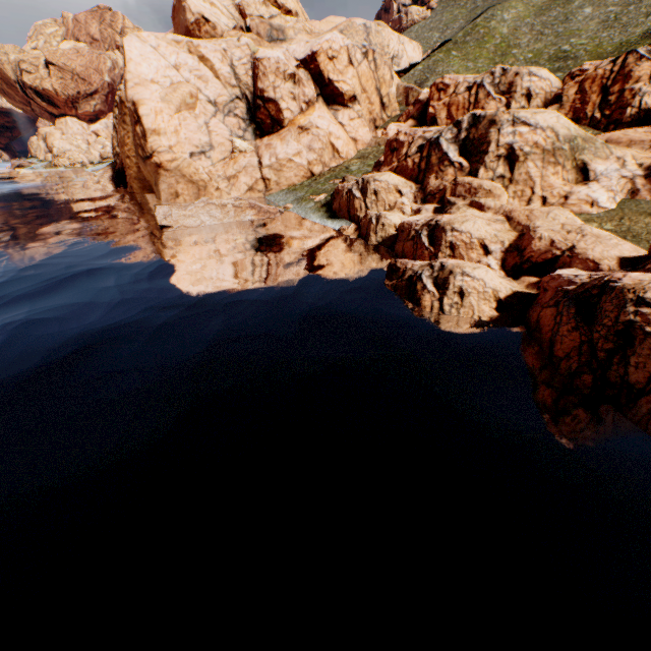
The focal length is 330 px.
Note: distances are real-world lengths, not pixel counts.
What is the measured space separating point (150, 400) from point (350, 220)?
2524 cm

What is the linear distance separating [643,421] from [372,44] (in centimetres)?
6716

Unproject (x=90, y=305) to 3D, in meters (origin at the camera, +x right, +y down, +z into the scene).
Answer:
(-13.30, -1.12, 18.39)

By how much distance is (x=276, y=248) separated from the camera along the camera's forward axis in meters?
26.5

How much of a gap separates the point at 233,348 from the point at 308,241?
1598 cm

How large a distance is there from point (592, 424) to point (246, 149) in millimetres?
54741

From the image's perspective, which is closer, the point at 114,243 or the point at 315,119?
the point at 114,243

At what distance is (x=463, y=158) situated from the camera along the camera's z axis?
2695cm

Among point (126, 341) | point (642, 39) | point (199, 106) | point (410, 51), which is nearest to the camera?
point (126, 341)

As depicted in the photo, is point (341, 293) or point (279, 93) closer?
point (341, 293)

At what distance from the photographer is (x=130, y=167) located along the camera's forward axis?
47844mm

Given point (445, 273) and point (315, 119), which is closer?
point (445, 273)

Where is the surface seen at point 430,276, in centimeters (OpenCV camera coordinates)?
(587, -275, 1814)

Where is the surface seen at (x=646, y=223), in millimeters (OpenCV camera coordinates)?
(20166, -6424, 20453)

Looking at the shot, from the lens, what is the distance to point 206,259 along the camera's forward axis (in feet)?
80.5

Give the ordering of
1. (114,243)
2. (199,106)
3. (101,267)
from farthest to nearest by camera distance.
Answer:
(199,106) > (114,243) > (101,267)

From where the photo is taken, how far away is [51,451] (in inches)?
399

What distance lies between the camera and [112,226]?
1313 inches

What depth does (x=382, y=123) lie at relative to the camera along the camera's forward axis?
195 feet

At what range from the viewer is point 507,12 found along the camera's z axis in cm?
7269

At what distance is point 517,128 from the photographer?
80.8ft

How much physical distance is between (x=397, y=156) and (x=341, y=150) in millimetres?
19460

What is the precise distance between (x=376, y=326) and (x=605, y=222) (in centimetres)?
1822
